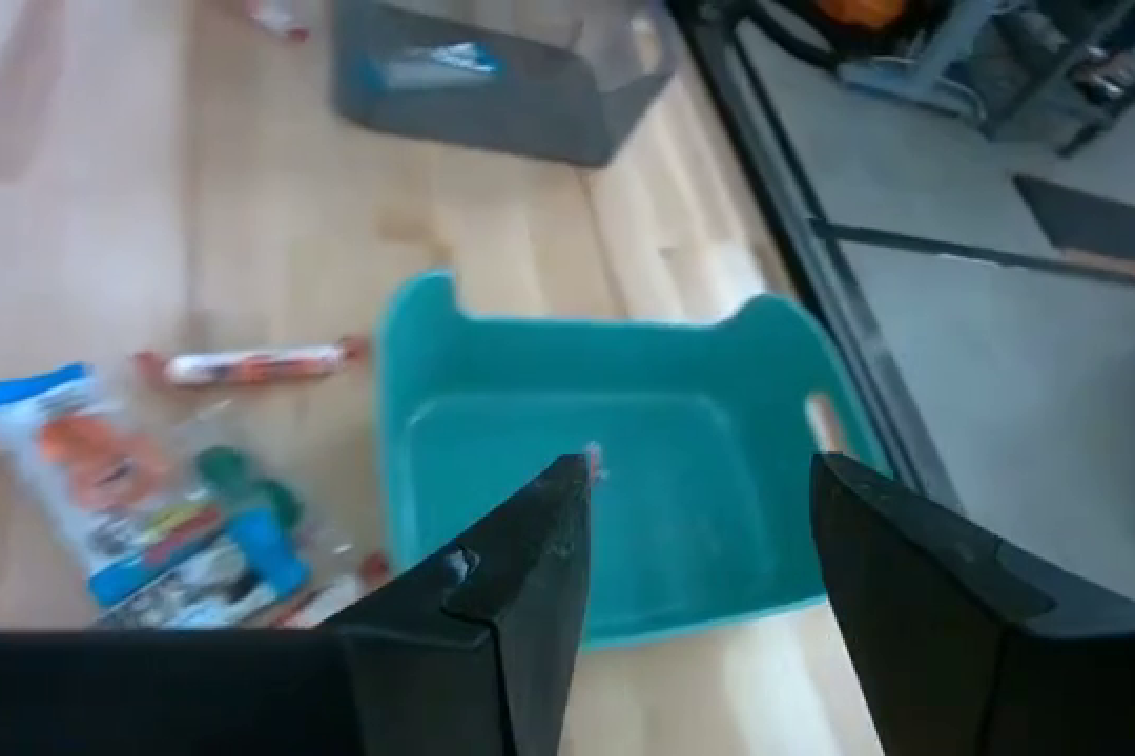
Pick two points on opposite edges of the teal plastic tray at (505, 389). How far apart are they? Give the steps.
Actual size ≈ 14.1 cm
Opposite edges: (615, 643), (637, 324)
Size in the image = √((637 - 615)² + (643 - 324)²) = 320 px
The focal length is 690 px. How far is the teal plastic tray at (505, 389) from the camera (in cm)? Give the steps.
Distance from the camera = focal length · actual size / size in the image = 690 · 14.1 / 320 = 30.4 cm
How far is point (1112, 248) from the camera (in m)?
2.841
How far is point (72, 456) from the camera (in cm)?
23.0
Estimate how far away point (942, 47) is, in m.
2.662
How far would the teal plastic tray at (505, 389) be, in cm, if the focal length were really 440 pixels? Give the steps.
Distance from the camera = focal length · actual size / size in the image = 440 · 14.1 / 320 = 19.4 cm
